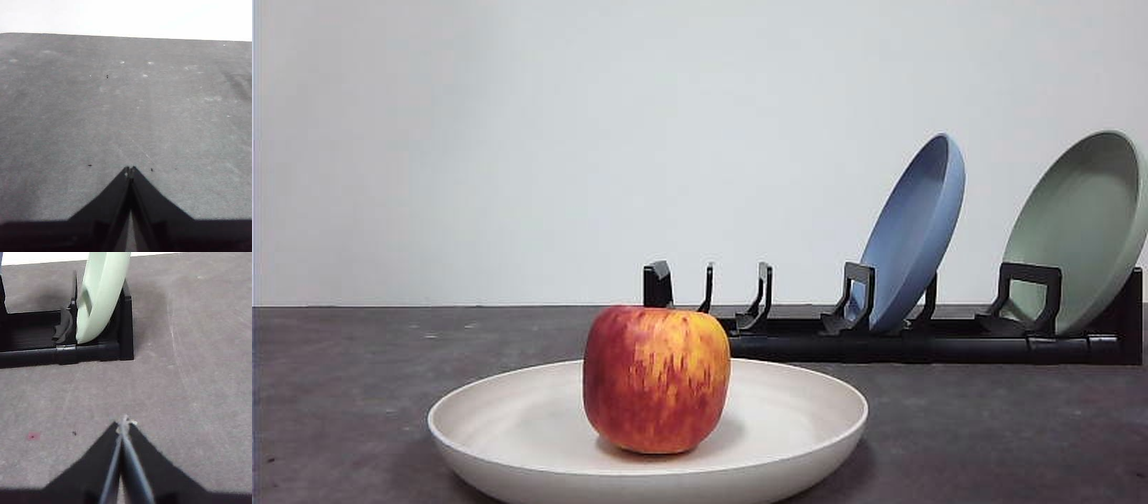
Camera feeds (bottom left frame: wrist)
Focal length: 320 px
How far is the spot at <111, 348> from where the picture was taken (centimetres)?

37.5 centimetres

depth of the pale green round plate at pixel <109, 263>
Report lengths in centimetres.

28.3 centimetres

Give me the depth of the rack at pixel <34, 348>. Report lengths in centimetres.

37.4 centimetres

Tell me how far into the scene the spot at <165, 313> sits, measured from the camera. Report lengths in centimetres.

47.7 centimetres

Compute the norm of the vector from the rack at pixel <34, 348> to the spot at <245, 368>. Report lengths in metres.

0.241 metres

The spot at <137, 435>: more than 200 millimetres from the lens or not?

no

